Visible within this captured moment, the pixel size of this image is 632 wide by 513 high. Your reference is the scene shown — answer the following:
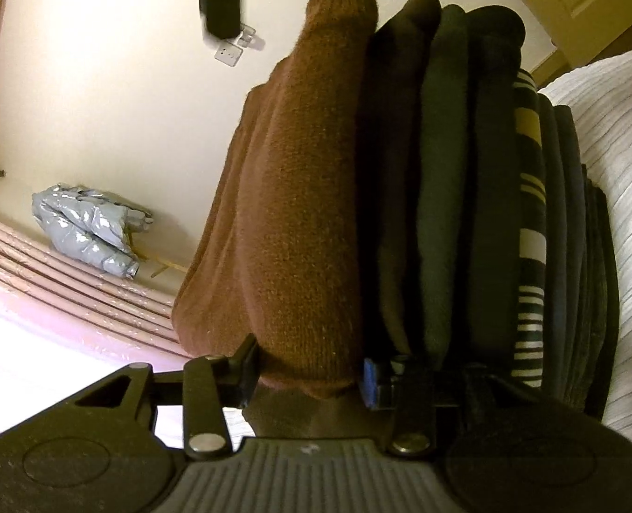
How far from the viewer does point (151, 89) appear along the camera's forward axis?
112.0cm

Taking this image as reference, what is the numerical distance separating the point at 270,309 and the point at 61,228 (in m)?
1.727

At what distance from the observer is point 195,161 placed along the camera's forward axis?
1386 mm

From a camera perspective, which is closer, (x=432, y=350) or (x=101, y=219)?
(x=432, y=350)

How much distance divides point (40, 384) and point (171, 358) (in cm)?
67.8

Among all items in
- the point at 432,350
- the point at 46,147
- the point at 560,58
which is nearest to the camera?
the point at 432,350

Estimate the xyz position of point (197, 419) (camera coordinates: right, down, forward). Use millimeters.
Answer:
(-27, 36, 68)

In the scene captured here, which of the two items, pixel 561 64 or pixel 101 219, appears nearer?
pixel 561 64

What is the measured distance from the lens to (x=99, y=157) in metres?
1.321

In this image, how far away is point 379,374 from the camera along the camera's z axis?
98mm

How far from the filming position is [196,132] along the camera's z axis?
1.283m

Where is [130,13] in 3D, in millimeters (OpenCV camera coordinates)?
(-659, -874, 868)

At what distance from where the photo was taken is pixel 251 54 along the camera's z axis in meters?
1.044

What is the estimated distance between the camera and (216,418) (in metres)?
0.070

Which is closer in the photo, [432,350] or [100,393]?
[100,393]

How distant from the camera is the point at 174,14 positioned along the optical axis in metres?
0.903

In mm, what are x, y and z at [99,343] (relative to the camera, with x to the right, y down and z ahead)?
(-996, 391, 1332)

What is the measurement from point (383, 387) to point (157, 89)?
138.3cm

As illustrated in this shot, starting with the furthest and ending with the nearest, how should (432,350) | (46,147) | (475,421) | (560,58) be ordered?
(46,147), (560,58), (432,350), (475,421)

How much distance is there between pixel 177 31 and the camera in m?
0.953

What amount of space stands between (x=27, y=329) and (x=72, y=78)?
1146 mm

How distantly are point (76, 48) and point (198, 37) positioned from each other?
535 mm

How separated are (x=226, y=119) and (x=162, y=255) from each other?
0.938 metres
